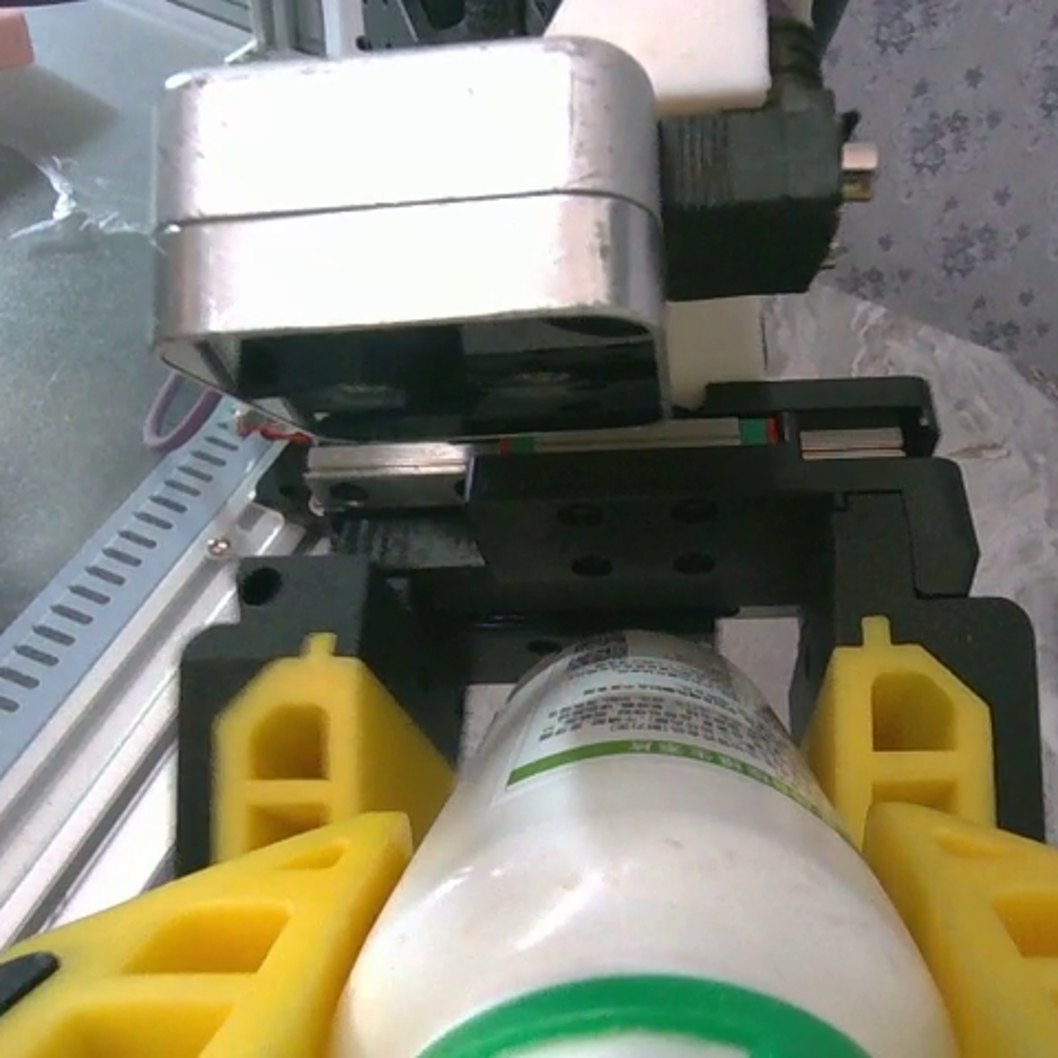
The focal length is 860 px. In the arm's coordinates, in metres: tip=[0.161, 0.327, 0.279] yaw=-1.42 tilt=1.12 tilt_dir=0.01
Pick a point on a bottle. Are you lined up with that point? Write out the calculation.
Bottle: pixel (624, 860)
Where the gripper would land, going straight down: (636, 855)
Error right in the image ~ -0.010 m
Error up in the image ~ -0.011 m
Image right, in the arm's axes = (cos(yaw), sin(yaw)) = (cos(-1.42), sin(-1.42)) = (0.150, -0.989)
Image up, in the arm's axes = (-sin(yaw), cos(yaw)) = (0.989, 0.150)
Move = error right * image right + error up * image up = -0.010 * (0.150, -0.989) + (-0.011) * (0.989, 0.150) = (-0.012, 0.008) m
Target = tip + move = (0.161, 0.327) + (-0.012, 0.008) = (0.149, 0.335) m
Length of the move = sqrt((-0.012)**2 + 0.008**2) = 0.014 m
Lined up (within 0.02 m)? 0.014 < 0.02, so yes
